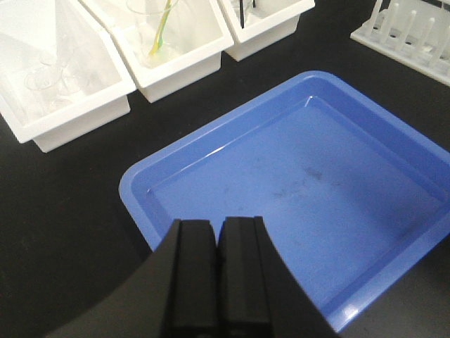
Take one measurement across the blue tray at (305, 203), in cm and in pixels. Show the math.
Physical size ≈ 26.5 cm
Edge pixels: (197, 131), (406, 270)
Size in the image = sqrt((406 - 197)^2 + (270 - 131)^2) = 251 px
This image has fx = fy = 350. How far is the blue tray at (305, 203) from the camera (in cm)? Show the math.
Depth = focal length * physical size / size in the image = 350 * 26.5 / 251 = 37.0 cm
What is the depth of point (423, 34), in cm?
49.8
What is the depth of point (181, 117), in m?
0.499
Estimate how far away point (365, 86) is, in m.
0.516
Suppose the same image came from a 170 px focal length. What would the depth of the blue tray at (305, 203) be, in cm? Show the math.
Depth = focal length * physical size / size in the image = 170 * 26.5 / 251 = 17.9 cm
